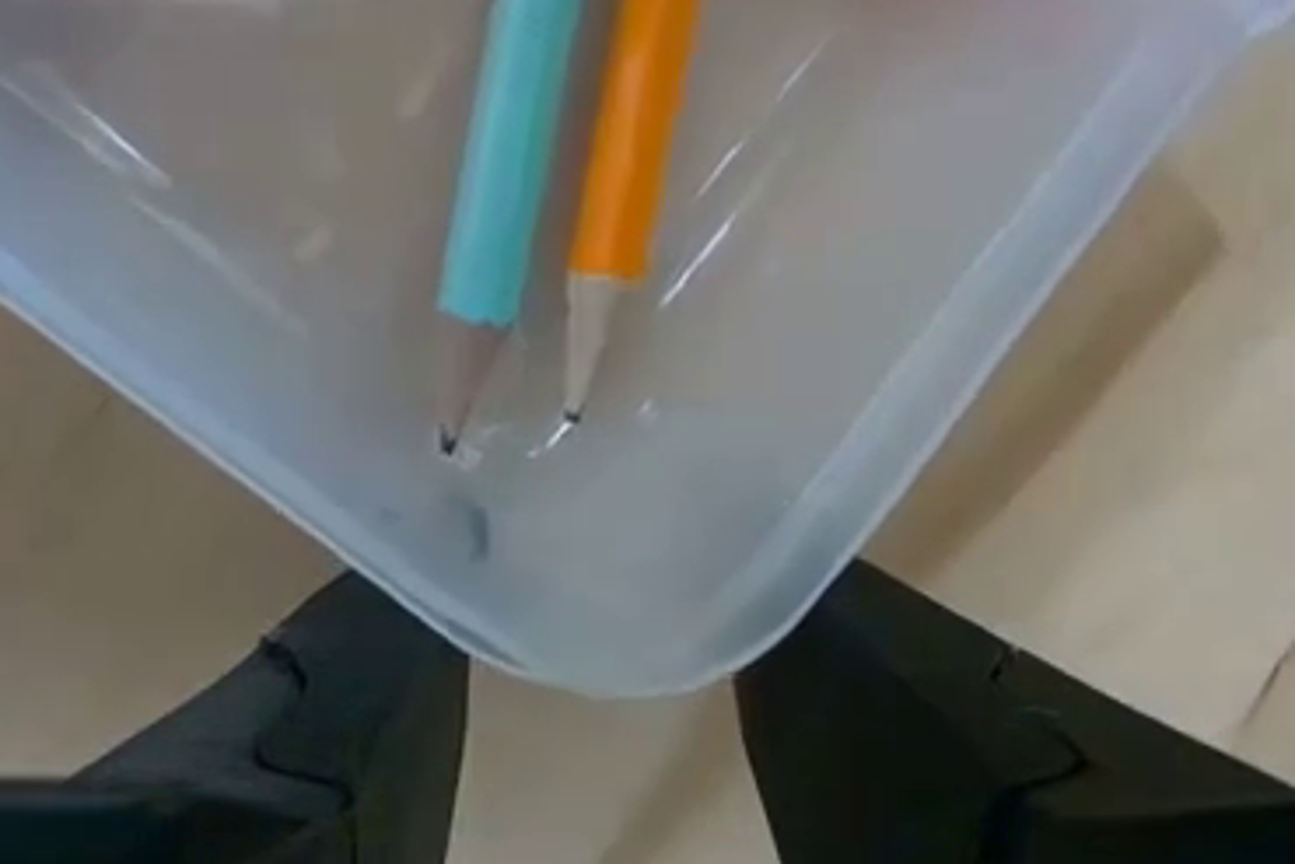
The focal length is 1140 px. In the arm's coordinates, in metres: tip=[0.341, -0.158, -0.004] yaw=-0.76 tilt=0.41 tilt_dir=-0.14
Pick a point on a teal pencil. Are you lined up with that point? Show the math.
Teal pencil: at (509, 89)
Going straight down, the gripper lands at: (578, 536)
Offset right in the picture ~ -0.009 m
Offset up in the picture ~ 0.045 m
Picture right, in the arm's axes = (cos(yaw), sin(yaw)) = (cos(-0.76), sin(-0.76)) = (0.725, -0.689)
Picture up, in the arm's axes = (-sin(yaw), cos(yaw)) = (0.689, 0.725)
Move = offset right * picture right + offset up * picture up = -0.009 * (0.725, -0.689) + 0.045 * (0.689, 0.725) = (0.024, 0.039) m
Target = tip + move = (0.341, -0.158) + (0.024, 0.039) = (0.365, -0.119) m
Length of the move = sqrt(0.024**2 + 0.039**2) = 0.046 m
Lined up (within 0.02 m)? 0.046 >= 0.02, so no
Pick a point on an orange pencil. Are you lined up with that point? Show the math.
Orange pencil: at (624, 260)
Going straight down, the gripper lands at: (578, 536)
Offset right in the picture ~ 0.001 m
Offset up in the picture ~ 0.029 m
Picture right, in the arm's axes = (cos(yaw), sin(yaw)) = (cos(-0.76), sin(-0.76)) = (0.725, -0.689)
Picture up, in the arm's axes = (-sin(yaw), cos(yaw)) = (0.689, 0.725)
Move = offset right * picture right + offset up * picture up = 0.001 * (0.725, -0.689) + 0.029 * (0.689, 0.725) = (0.021, 0.020) m
Target = tip + move = (0.341, -0.158) + (0.021, 0.020) = (0.362, -0.138) m
Length of the move = sqrt(0.021**2 + 0.020**2) = 0.029 m
Lined up (within 0.02 m)? 0.029 >= 0.02, so no
